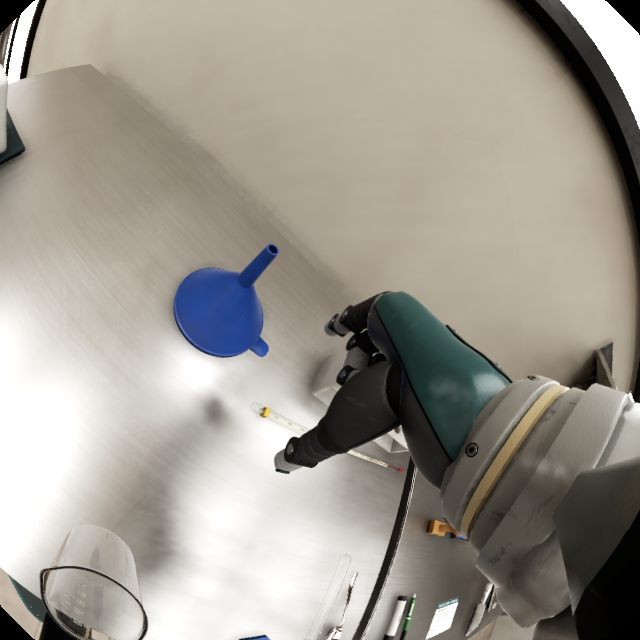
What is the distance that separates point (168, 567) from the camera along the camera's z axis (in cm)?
12.9

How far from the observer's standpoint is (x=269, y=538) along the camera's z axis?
0.207m

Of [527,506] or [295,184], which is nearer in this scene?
[527,506]

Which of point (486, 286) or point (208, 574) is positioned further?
point (486, 286)

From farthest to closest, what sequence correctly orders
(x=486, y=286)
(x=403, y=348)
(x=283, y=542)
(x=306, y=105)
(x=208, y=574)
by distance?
(x=486, y=286) → (x=306, y=105) → (x=283, y=542) → (x=208, y=574) → (x=403, y=348)

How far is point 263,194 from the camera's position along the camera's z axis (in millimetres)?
434

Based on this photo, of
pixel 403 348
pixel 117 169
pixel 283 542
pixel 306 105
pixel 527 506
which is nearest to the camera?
pixel 527 506

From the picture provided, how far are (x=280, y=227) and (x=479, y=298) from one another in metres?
0.400

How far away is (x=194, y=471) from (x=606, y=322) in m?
0.754

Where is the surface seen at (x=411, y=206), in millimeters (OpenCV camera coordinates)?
(144, -179, 364)

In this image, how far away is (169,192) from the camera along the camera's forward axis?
300 millimetres

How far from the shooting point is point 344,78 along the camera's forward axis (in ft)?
0.852

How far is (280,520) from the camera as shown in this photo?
0.741ft

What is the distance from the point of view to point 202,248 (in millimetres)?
308

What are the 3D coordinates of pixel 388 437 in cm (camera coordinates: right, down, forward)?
(11.4, 19.6, 39.1)

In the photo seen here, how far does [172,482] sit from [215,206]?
36.9cm

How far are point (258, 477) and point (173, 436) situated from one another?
100 mm

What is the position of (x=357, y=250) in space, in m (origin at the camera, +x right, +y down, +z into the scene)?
(0.067, -0.125, 0.449)

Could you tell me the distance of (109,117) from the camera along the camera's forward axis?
0.250 m

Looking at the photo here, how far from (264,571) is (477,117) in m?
0.625

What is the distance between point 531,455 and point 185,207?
0.410m

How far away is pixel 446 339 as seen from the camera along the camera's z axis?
0.091m

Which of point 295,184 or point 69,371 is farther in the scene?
point 295,184
